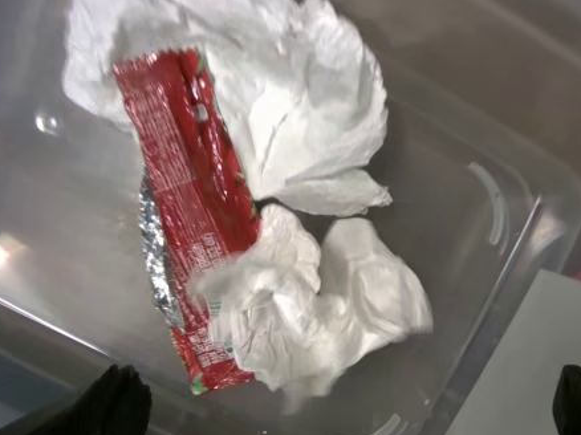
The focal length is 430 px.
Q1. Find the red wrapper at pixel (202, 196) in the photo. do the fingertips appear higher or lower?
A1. lower

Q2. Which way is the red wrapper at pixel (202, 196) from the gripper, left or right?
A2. left

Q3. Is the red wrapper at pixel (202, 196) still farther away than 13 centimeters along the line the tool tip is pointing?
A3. no

